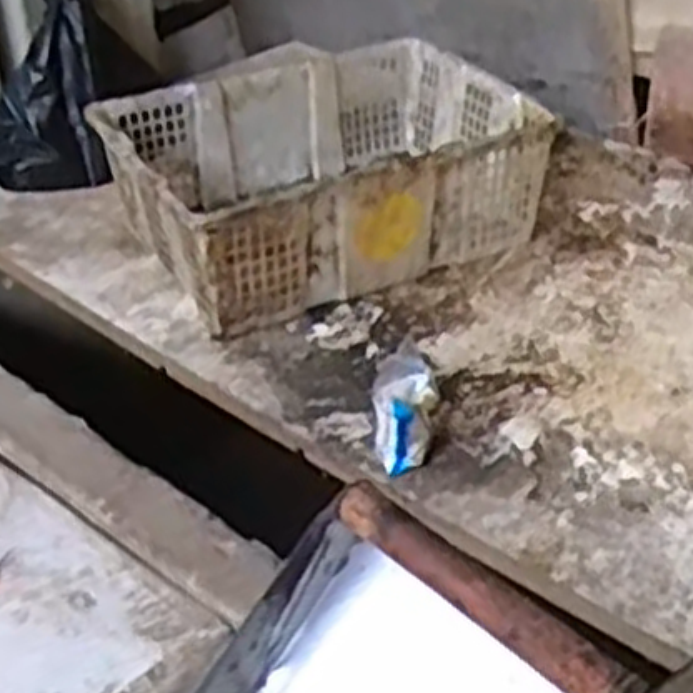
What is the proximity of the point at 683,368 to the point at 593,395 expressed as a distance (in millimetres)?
108

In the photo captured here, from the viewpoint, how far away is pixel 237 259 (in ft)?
3.961

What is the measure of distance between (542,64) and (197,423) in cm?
74.3

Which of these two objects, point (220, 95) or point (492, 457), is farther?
point (220, 95)

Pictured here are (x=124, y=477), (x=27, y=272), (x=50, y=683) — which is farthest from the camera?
(x=27, y=272)

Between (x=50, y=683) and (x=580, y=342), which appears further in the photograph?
(x=580, y=342)

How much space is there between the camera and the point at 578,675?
477 millimetres

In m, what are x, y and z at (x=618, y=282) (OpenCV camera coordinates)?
(0.317, -0.075, 1.332)

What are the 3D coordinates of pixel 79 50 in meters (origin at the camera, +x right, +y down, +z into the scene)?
(-0.359, -0.397, 1.545)

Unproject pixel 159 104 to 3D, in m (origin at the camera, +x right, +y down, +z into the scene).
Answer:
(-0.232, -0.301, 1.427)

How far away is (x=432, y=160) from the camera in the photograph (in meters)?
1.273

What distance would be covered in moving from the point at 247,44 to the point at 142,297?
974mm

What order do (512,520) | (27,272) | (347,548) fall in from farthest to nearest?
(27,272) → (512,520) → (347,548)

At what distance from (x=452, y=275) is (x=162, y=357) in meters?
0.358

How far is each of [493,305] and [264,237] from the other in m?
0.281

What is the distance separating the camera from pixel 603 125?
171.5cm

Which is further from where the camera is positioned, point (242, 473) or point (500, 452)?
point (242, 473)

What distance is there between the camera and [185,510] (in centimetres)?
107.5

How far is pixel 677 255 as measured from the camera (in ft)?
4.483

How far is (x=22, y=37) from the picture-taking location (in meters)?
1.724

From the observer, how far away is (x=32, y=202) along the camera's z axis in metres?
1.546

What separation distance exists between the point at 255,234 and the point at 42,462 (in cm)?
31.3

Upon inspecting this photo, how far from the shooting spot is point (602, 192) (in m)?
1.528
